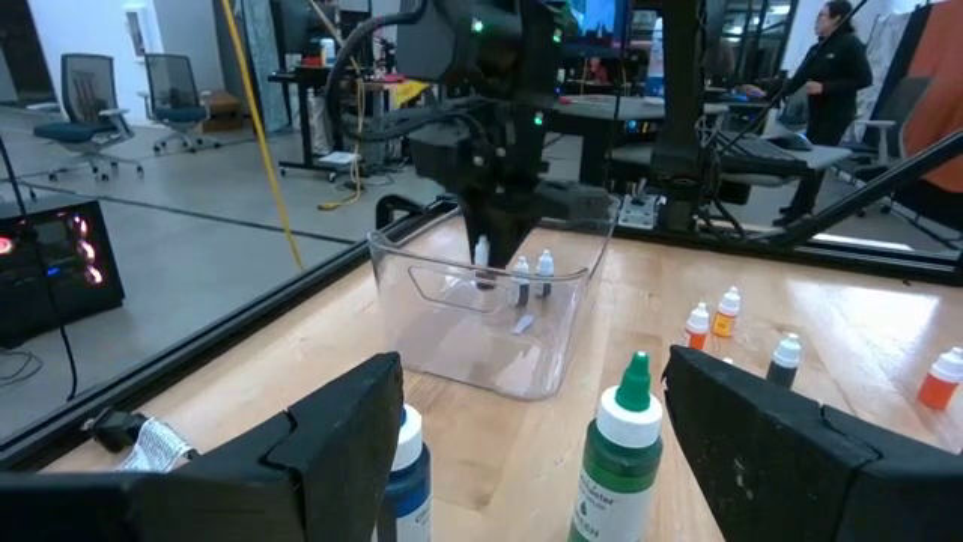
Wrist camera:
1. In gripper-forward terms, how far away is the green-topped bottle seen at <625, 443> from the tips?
About 3.0 inches
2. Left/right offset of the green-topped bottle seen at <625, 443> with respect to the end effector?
2.0 inches to the right
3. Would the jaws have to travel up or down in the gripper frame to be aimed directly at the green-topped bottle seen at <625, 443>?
Down
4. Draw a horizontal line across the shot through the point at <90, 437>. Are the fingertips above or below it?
Above
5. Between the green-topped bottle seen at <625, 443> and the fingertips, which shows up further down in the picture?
The green-topped bottle seen at <625, 443>
